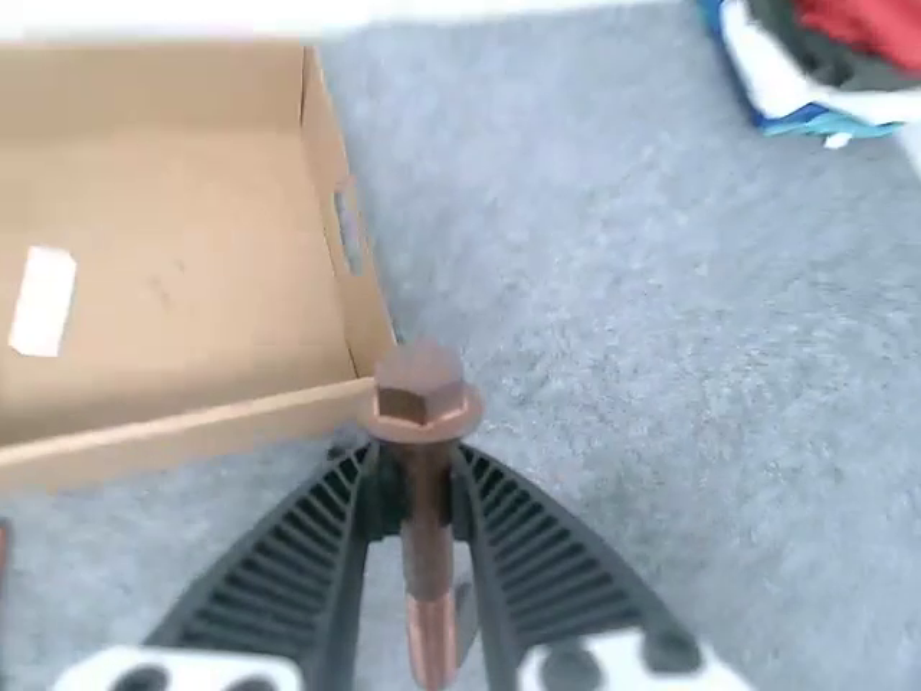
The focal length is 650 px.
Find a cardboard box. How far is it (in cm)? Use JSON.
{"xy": [183, 166], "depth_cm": 36.3}
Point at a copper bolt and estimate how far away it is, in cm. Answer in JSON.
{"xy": [423, 406], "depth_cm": 11.2}
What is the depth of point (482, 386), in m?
0.371
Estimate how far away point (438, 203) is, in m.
0.403
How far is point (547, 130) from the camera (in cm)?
45.1
